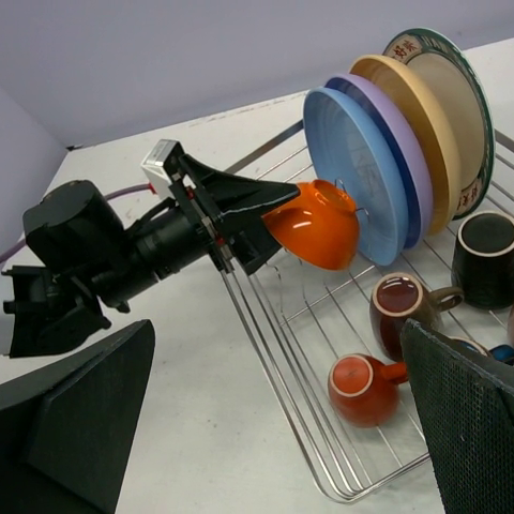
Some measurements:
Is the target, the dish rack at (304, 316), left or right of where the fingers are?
Compared with the jaws, the dish rack is off to the right.
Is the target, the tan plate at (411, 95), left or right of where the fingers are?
Compared with the jaws, the tan plate at (411, 95) is off to the right.
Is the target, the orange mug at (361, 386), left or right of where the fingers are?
Compared with the jaws, the orange mug at (361, 386) is off to the right.
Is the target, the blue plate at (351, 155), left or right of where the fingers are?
Compared with the jaws, the blue plate at (351, 155) is off to the right.
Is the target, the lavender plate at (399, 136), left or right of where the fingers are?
Compared with the jaws, the lavender plate at (399, 136) is off to the right.
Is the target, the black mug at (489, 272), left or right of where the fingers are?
Compared with the jaws, the black mug at (489, 272) is off to the right.
